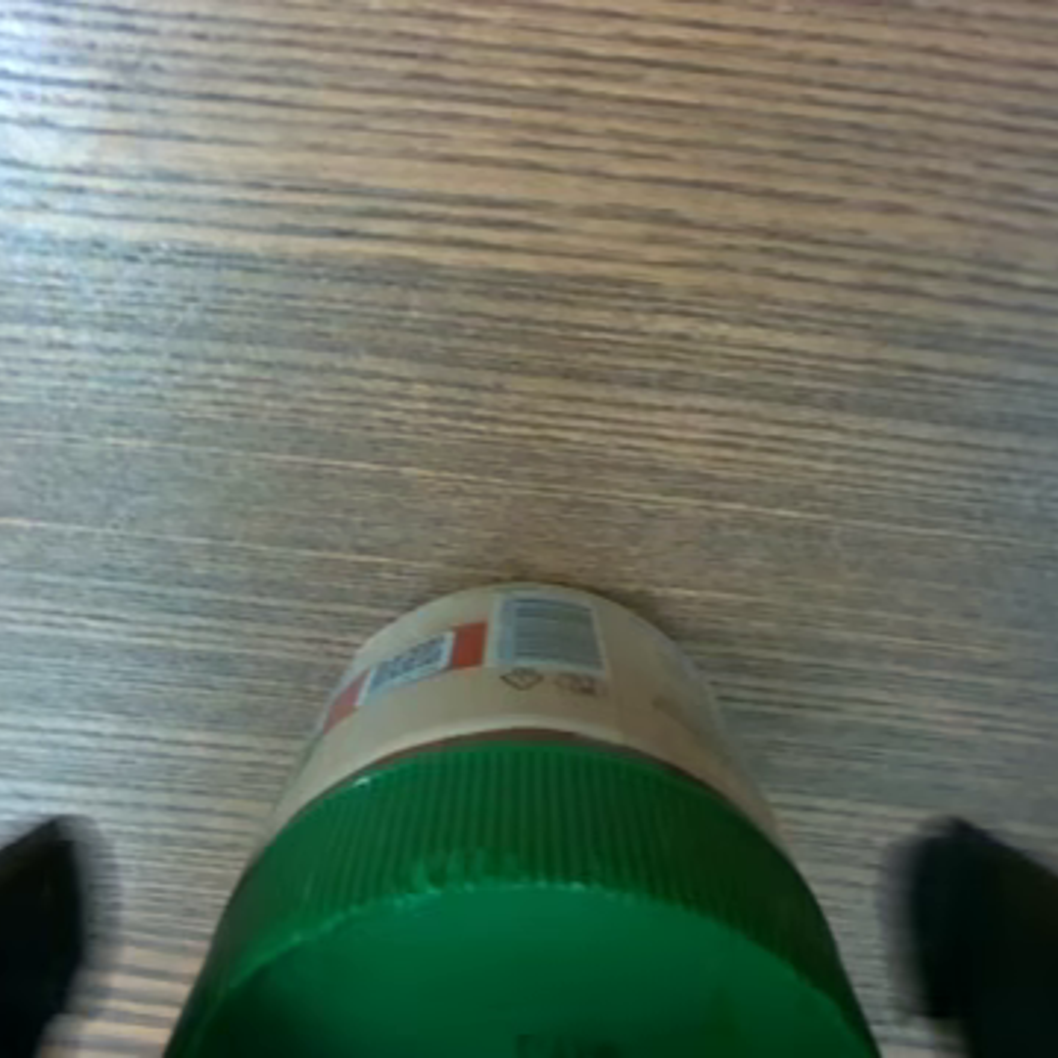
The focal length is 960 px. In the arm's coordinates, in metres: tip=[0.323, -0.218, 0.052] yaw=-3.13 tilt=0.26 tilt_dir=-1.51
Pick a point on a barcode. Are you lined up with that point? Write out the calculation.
Barcode: at (548, 630)
Going straight down, the gripper lands at: (504, 869)
Error right in the picture ≈ 0.004 m
Error up in the picture ≈ 0.014 m
Picture right, in the arm's axes = (cos(yaw), sin(yaw)) = (cos(-3.13), sin(-3.13)) = (-1.000, -0.012)
Picture up, in the arm's axes = (-sin(yaw), cos(yaw)) = (0.012, -1.000)
Move = error right × picture right + error up × picture up = 0.004 × (-1.000, -0.012) + 0.014 × (0.012, -1.000) = (-0.004, -0.014) m
New position = tip + move = (0.323, -0.218) + (-0.004, -0.014) = (0.319, -0.232) m
Distance to move = √((-0.004)² + (-0.014)²) = 0.015 m
Lined up (within 0.02 m)? 0.015 < 0.02, so yes
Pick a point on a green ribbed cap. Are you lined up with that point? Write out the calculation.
Green ribbed cap: at (527, 894)
Going straight down, the gripper lands at: (504, 869)
Error right in the picture ≈ 0.002 m
Error up in the picture ≈ 0.007 m, after correcting for the viewing angle (in raw pixels, the point is below the landing spot)
Picture right, in the arm's axes = (cos(yaw), sin(yaw)) = (cos(-3.13), sin(-3.13)) = (-1.000, -0.012)
Picture up, in the arm's axes = (-sin(yaw), cos(yaw)) = (0.012, -1.000)
Move = error right × picture right + error up × picture up = 0.002 × (-1.000, -0.012) + 0.007 × (0.012, -1.000) = (-0.002, -0.007) m
New position = tip + move = (0.323, -0.218) + (-0.002, -0.007) = (0.321, -0.225) m
Distance to move = √((-0.002)² + (-0.007)²) = 0.007 m
Lined up (within 0.02 m)? 0.007 < 0.02, so yes
